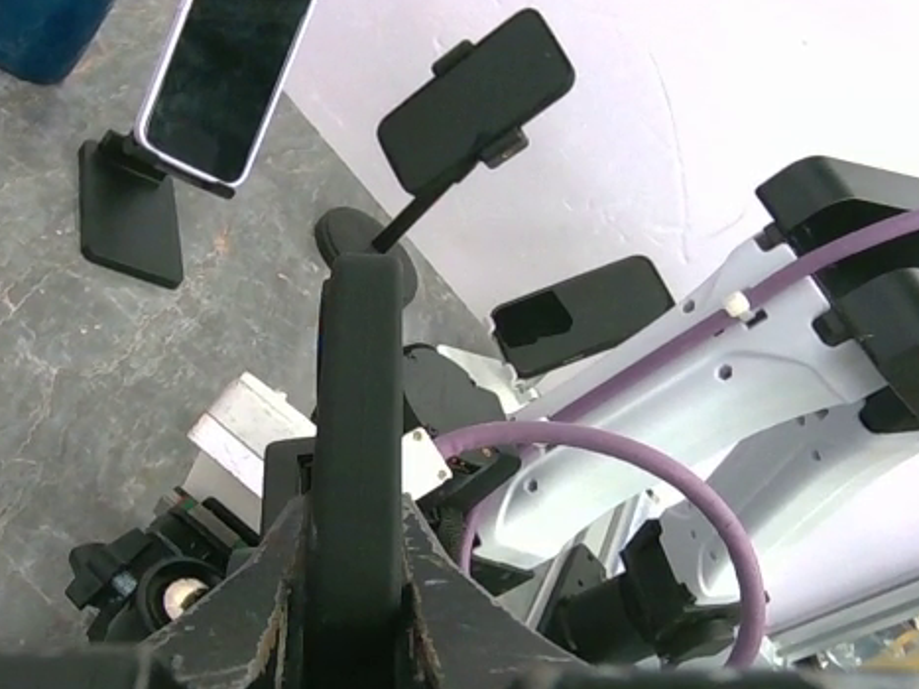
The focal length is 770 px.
In relation to the stand at (128, 221), is the black phone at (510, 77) right or left in the image?
=> Right
To be placed on the stand at (128, 221), does the black phone have to go down or up in the frame?
=> Down
